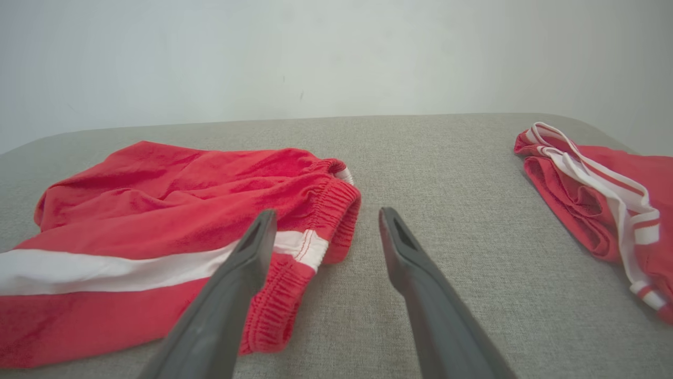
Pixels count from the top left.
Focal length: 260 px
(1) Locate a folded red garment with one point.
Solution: (593, 195)
